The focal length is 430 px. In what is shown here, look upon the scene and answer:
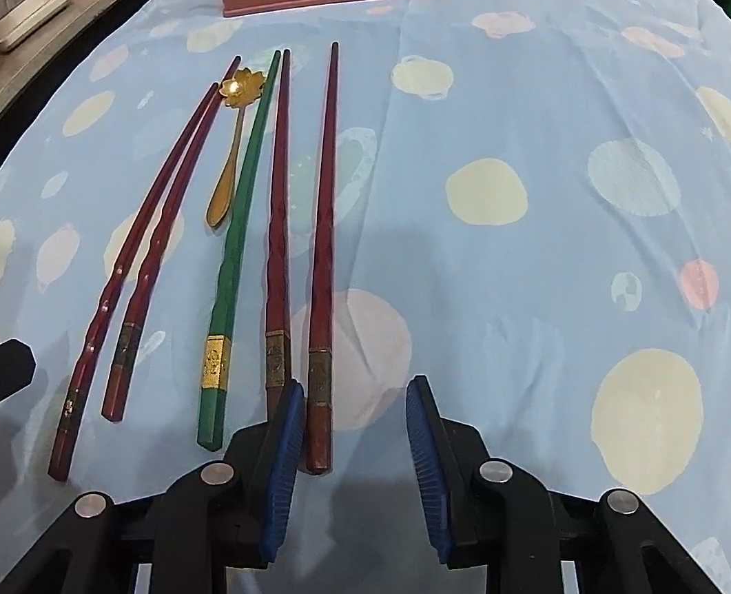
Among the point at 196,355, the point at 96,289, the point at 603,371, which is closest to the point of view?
the point at 603,371

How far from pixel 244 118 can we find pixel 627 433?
230 mm

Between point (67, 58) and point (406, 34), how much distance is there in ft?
1.338

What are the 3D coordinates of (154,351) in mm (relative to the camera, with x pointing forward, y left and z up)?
(153, 83, -22)

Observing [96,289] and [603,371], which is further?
[96,289]

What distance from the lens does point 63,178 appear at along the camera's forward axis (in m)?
0.225

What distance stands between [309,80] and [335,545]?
227mm

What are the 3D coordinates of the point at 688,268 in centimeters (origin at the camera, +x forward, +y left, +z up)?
(13.2, -12.7, 1.0)

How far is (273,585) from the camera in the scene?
0.107 m

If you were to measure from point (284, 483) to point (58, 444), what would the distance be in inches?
4.75

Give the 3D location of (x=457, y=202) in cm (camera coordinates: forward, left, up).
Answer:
(16.3, -3.6, 3.7)

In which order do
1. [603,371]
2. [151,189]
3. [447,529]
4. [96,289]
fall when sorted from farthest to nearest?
[151,189], [96,289], [603,371], [447,529]

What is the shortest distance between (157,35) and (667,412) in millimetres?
446

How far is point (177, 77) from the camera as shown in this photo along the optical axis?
0.833ft

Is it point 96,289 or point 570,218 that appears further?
point 96,289

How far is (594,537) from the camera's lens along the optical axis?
0.064 meters

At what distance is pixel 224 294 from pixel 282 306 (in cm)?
2.5

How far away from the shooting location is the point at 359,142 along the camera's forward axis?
0.617 feet

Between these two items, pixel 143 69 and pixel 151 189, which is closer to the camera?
pixel 151 189

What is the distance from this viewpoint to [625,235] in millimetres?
144

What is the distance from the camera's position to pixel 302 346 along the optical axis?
144mm

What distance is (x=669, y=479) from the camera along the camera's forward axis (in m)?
0.102

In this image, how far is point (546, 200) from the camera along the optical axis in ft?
0.516
